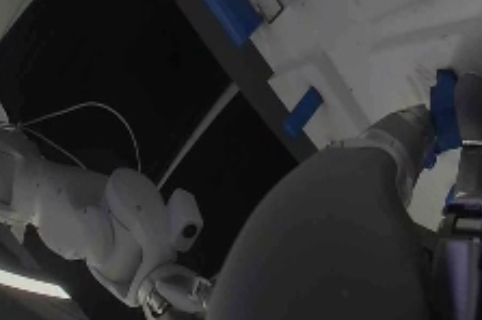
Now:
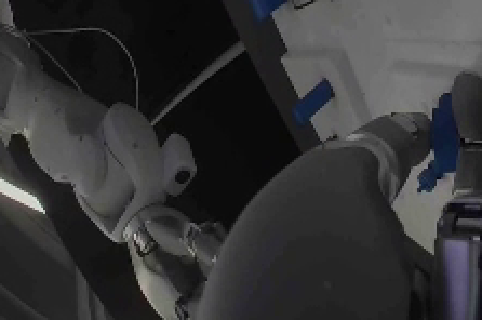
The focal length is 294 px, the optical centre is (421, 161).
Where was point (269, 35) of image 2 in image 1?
[252, 61]
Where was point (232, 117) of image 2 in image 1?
[236, 158]
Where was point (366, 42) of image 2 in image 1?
[342, 34]
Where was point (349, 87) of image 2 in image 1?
[335, 87]
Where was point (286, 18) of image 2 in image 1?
[264, 38]
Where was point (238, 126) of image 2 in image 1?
[244, 165]
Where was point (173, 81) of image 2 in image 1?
[173, 138]
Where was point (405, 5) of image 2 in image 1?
out of view
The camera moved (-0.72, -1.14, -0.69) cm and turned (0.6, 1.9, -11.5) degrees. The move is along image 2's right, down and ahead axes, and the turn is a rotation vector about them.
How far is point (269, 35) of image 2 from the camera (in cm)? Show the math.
Match in image 1: (252, 61)
Lens distortion: too large to triangulate
Depth by eye ~ 40.4 cm
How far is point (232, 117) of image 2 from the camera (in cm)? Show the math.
Match in image 1: (236, 158)
Lens distortion: too large to triangulate
Depth by eye ~ 121.8 cm
